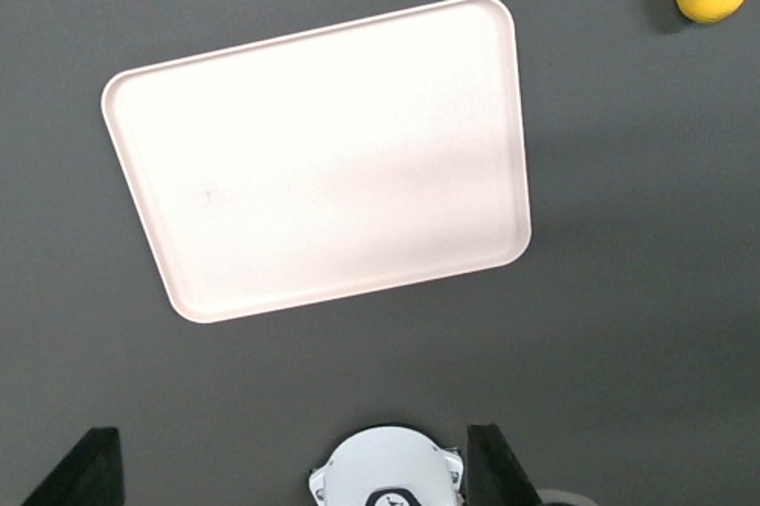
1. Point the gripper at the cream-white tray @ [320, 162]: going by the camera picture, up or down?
Up.
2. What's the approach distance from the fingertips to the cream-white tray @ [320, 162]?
418 millimetres.
